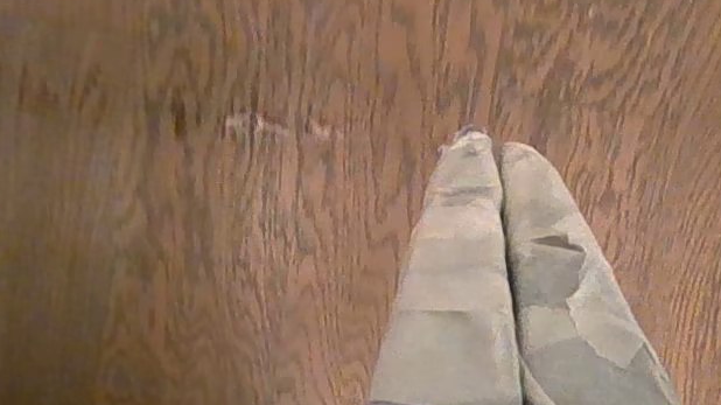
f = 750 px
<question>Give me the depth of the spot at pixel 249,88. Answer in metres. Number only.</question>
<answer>0.561</answer>
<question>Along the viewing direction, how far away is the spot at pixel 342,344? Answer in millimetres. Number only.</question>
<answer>583</answer>
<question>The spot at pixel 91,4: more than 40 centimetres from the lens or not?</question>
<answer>Yes.</answer>
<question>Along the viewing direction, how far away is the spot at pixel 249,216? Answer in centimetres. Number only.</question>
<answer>57.4</answer>
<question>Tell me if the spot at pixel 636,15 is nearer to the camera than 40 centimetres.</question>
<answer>No.</answer>
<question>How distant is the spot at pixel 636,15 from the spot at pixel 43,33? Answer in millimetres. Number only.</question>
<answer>434</answer>
